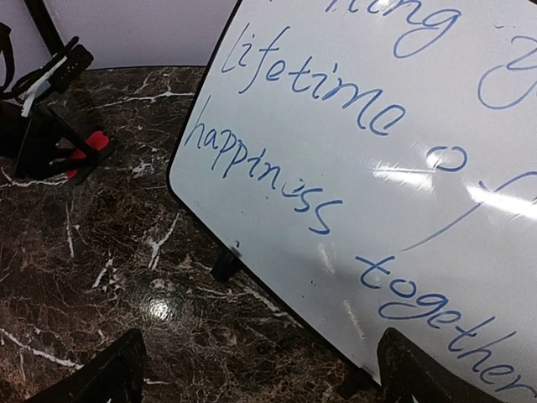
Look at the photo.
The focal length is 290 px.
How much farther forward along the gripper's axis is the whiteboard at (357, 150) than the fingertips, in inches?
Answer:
4.6 inches
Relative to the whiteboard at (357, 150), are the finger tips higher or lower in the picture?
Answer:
lower
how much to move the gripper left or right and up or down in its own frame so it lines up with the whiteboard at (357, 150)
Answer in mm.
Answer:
63 millimeters to the right / 40 millimeters up
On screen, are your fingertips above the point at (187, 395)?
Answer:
yes
